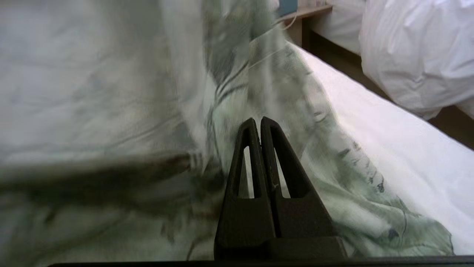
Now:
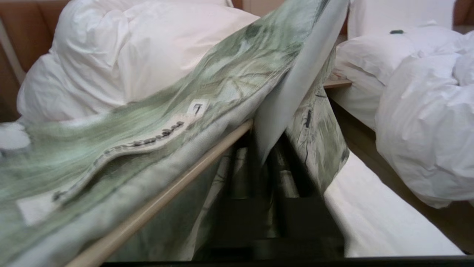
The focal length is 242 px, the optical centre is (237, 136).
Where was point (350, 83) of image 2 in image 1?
[330, 7]
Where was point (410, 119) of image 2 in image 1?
[395, 29]
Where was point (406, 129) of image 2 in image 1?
[391, 41]
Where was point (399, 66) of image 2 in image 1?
out of view
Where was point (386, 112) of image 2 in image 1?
[369, 28]
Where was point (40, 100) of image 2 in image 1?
out of view
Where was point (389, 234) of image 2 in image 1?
[377, 139]
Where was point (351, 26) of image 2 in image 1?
out of view
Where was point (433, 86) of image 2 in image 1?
out of view
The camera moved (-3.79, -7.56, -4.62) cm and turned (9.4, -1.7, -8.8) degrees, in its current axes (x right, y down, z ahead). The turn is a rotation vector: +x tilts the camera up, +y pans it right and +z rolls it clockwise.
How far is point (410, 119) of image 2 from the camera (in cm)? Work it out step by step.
Match in image 1: (395, 29)
Lens distortion: small
With the camera's turn undone = (395, 29) rotated by (-9.4, 1.7, 8.8) degrees = (409, 96)
Parallax in y = 96 − 119 = -23 px
Pixels from centre = 96 − 136 = -40 px
Depth = (focal length × move down − pixels from centre × move ahead) ÷ parallax = (242 × (-7.56) − (-40) × (-4.62)) ÷ (-23) = (-1829.52 − 184.8) ÷ (-23) = -2014.32 ÷ (-23) = 87.6 cm
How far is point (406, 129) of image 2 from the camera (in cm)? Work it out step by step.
Match in image 1: (391, 41)
Lens distortion: small
With the camera's turn undone = (391, 41) rotated by (-9.4, 1.7, 8.8) degrees = (404, 107)
Parallax in y = 107 − 129 = -22 px
Pixels from centre = 107 − 136 = -29 px
Depth = (focal length × move down − pixels from centre × move ahead) ÷ parallax = (242 × (-7.56) − (-29) × (-4.62)) ÷ (-22) = (-1829.52 − 133.98) ÷ (-22) = -1963.5 ÷ (-22) = 89.2 cm
